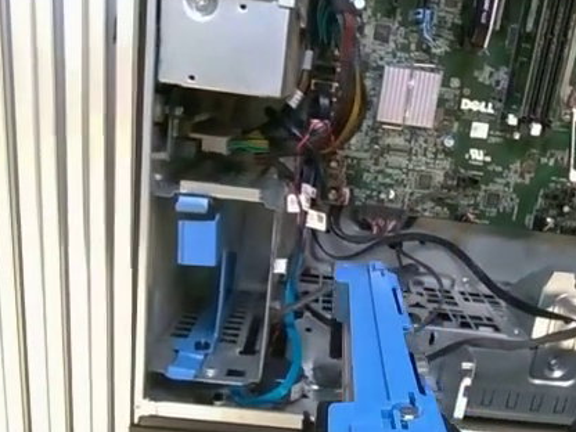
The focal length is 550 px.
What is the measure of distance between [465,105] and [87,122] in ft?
1.02

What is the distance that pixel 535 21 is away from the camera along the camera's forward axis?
408 mm

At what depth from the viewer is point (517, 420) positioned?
1.293 feet

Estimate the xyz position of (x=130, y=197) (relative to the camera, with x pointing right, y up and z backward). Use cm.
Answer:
(-8.5, 1.0, -30.8)

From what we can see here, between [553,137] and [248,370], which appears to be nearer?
[248,370]

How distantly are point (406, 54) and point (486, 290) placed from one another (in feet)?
0.69

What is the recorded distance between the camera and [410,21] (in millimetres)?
417

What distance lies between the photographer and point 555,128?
427 mm

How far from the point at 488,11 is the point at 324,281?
0.24m

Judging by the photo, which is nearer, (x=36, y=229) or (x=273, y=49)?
(x=273, y=49)

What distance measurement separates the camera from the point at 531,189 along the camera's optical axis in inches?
17.35

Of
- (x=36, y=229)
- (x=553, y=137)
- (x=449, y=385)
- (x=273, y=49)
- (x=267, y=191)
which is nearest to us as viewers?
(x=273, y=49)

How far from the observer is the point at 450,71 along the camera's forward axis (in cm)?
42.4

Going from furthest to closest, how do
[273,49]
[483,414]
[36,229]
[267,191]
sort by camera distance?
[36,229]
[483,414]
[267,191]
[273,49]

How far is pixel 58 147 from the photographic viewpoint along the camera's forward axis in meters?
0.49

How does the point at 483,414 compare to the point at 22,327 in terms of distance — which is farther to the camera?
the point at 22,327

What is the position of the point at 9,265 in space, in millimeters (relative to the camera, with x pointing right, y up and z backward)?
(-251, -45, -514)

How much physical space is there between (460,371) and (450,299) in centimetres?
12.3

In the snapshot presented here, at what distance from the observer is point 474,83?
42.5 cm

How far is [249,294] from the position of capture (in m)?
0.46

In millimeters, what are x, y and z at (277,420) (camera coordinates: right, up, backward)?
(-6, -125, -328)

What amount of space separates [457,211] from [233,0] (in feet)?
0.85

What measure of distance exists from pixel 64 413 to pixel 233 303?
239mm
